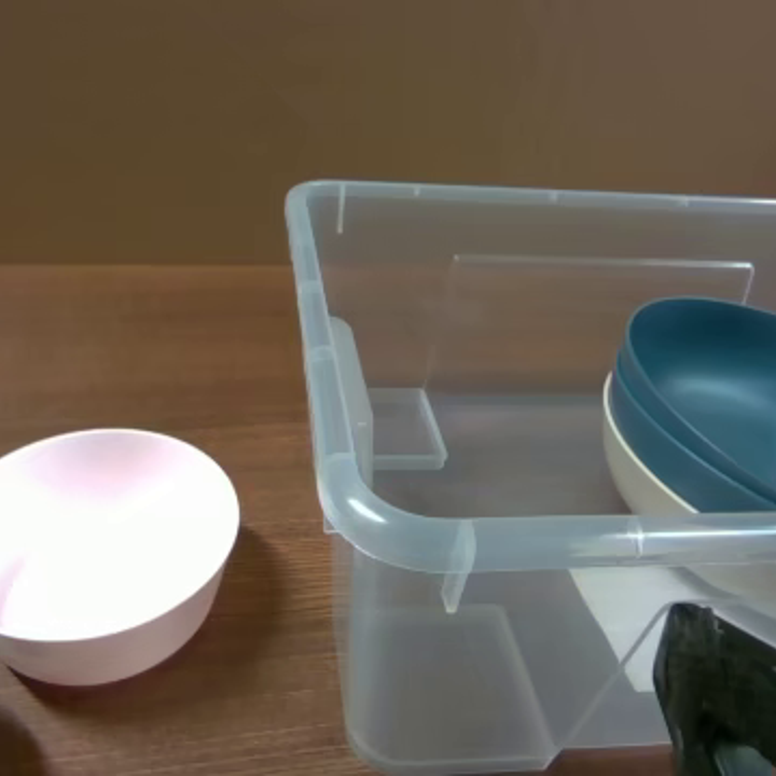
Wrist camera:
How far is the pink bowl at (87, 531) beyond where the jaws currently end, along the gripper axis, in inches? 7.7 in
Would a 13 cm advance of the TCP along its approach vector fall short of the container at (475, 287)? yes
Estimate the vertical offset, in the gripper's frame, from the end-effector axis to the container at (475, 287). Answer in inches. 2.1 in down
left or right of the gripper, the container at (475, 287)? right
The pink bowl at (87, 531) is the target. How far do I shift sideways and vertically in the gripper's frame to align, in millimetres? 111 mm left and 132 mm down
